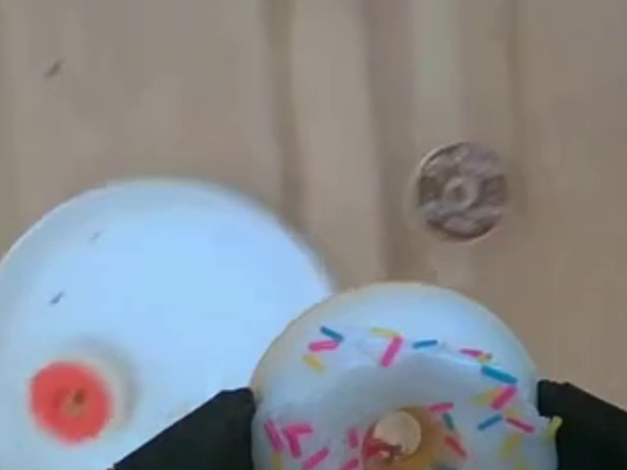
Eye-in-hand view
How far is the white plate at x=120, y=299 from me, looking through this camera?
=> 34.5 cm
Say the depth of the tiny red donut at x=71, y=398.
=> 33.0 cm
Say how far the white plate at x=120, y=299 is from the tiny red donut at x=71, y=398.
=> 5.5 cm
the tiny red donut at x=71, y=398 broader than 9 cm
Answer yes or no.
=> no
